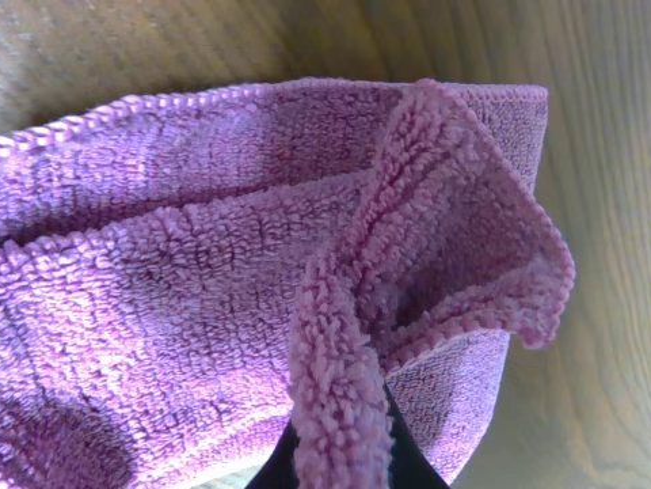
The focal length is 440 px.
nearest pick (the table at pixel (x=642, y=162), the cloth at pixel (x=182, y=245)) ... The cloth.
the table at pixel (x=642, y=162) distance from the point at (x=356, y=241) ... 0.18 m.
the point at (x=27, y=103) distance to camera ... 0.09 m.
camera depth of the point at (x=155, y=413) ... 0.12 m.
